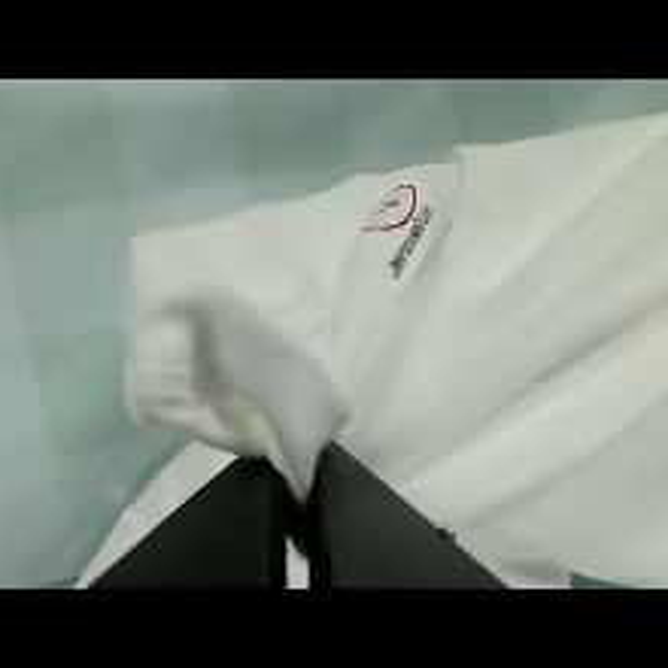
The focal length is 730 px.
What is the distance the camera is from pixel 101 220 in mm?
229

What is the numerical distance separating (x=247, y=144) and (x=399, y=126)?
0.175 feet

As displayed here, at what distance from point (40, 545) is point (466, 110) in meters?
0.205

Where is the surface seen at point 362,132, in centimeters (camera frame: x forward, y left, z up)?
(25.0, -1.0, 6.9)

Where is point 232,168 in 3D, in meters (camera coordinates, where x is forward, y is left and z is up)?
(0.239, 0.033, 0.054)

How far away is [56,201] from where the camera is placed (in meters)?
0.226

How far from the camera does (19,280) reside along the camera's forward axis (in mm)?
224

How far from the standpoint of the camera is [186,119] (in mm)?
235

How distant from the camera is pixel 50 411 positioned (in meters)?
0.228

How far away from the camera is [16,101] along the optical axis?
221 mm

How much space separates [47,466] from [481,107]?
19.1 centimetres

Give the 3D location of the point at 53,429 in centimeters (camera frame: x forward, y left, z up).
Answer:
(22.9, 8.9, -3.1)

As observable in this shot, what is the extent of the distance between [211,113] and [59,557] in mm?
152

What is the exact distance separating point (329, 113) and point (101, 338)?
10.6 cm

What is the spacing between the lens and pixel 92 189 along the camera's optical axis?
0.228 metres

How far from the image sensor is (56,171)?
0.225 metres

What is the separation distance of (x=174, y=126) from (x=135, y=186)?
0.023 m

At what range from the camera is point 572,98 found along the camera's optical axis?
0.270m
